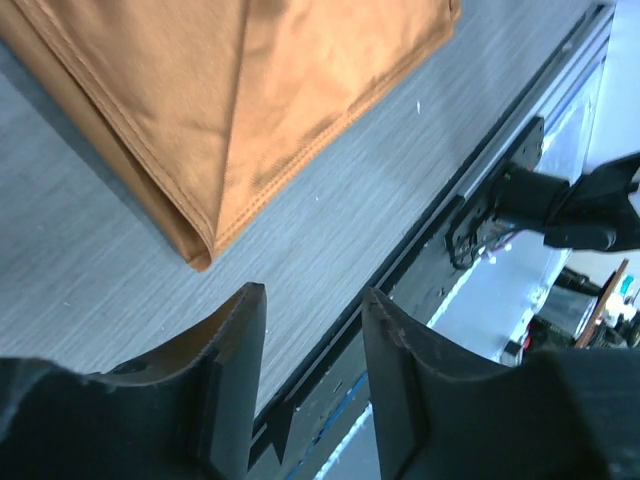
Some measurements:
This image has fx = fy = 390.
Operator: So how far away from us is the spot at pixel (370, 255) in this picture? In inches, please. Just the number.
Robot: 12.5
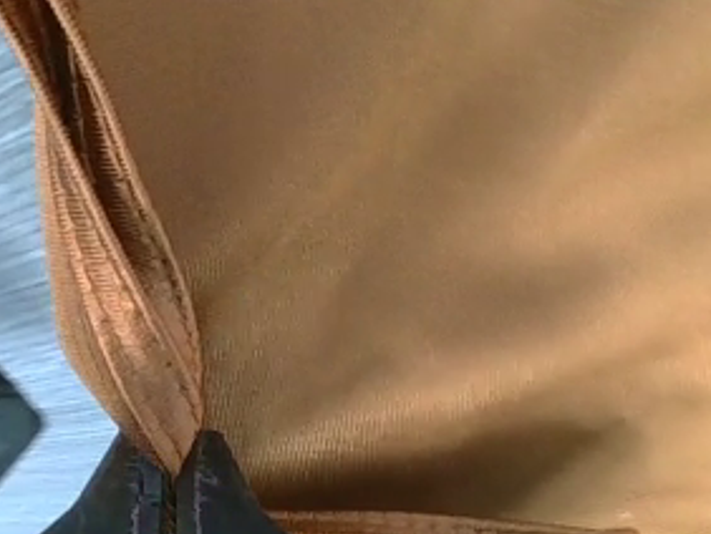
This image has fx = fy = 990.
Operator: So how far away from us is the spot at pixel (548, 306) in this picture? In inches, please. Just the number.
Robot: 7.8
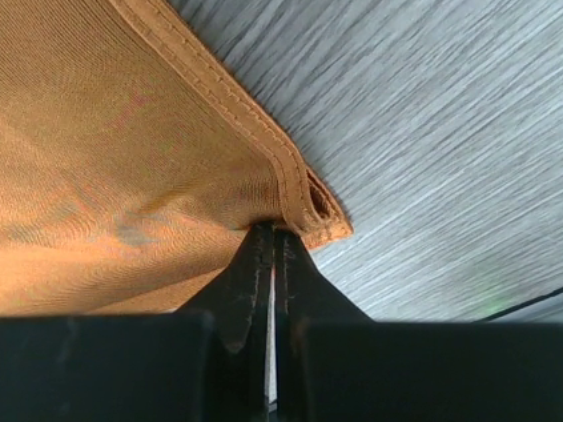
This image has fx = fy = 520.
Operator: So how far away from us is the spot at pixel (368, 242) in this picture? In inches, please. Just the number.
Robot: 6.6
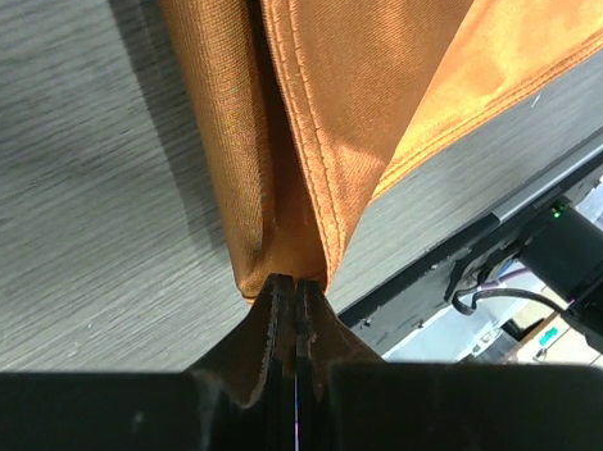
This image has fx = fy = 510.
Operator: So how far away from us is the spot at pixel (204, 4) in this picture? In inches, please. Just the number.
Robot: 3.6
